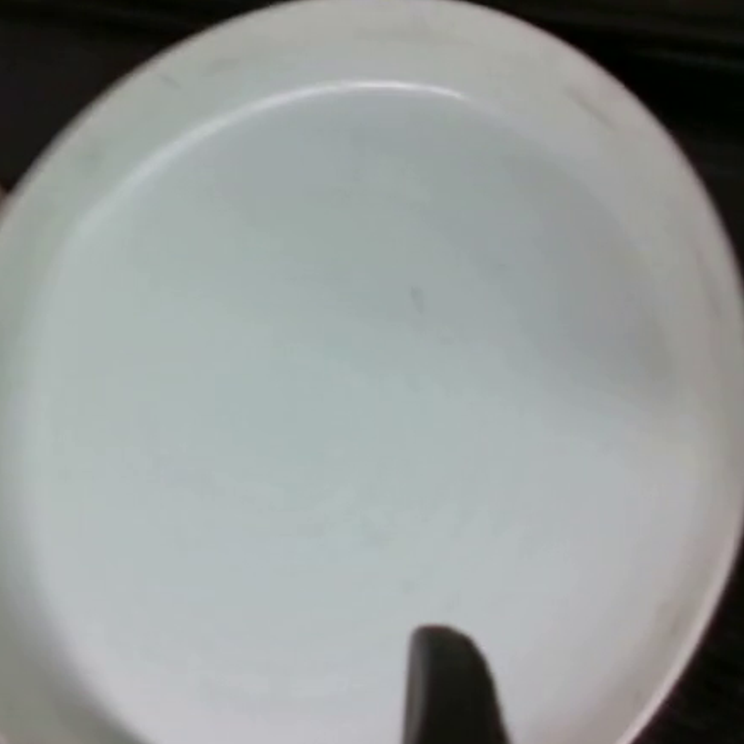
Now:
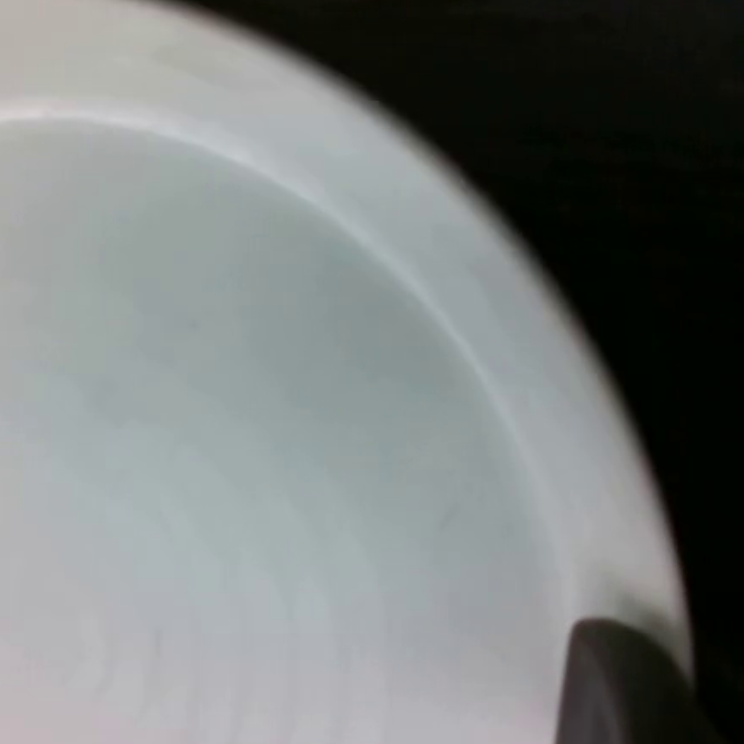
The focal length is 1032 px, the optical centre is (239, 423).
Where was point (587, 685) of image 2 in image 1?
on the gripper
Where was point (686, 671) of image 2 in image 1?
on the gripper
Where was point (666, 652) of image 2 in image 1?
on the gripper
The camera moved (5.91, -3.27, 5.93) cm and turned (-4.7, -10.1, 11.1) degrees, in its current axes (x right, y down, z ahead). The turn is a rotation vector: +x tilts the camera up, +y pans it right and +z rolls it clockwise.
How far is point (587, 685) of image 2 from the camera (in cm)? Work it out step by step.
Same point in image 1: it moves with the camera, so can't triangulate
Depth ≈ 10.8 cm
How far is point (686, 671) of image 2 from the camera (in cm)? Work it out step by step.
Same point in image 1: it moves with the camera, so can't triangulate
Depth ≈ 10.7 cm
